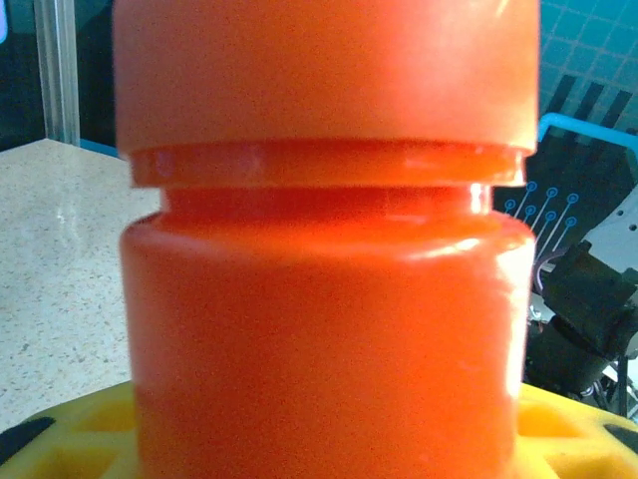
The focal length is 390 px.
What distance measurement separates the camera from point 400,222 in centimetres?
4.6

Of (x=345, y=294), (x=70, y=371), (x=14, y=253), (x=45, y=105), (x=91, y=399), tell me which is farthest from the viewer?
(x=45, y=105)

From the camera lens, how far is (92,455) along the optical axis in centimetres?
5.5

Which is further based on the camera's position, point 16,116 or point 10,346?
point 16,116

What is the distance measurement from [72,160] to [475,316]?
0.702 m

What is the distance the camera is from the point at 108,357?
31.0 centimetres

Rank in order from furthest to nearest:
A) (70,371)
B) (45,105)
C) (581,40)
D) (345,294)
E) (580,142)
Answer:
1. (45,105)
2. (580,142)
3. (581,40)
4. (70,371)
5. (345,294)

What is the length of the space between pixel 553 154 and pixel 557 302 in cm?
34.1

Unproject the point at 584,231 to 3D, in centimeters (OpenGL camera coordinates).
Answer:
(45.2, 1.3, -65.3)

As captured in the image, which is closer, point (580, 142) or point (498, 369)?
point (498, 369)

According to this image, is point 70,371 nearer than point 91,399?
No

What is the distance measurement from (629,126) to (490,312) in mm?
719

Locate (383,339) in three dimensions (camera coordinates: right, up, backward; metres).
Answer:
(0.007, -0.011, -0.043)

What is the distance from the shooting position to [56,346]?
1.010 feet

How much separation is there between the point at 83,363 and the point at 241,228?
0.325m

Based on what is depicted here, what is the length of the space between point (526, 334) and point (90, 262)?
497 millimetres

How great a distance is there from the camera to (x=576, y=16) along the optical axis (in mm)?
531

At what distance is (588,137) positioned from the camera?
0.593 meters

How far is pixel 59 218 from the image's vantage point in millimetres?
461

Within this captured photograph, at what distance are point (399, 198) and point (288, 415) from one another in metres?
0.029

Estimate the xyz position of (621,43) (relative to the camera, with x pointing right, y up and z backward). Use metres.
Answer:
(0.424, 0.273, -0.539)

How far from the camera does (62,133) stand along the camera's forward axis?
667 millimetres

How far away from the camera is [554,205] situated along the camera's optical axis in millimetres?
642
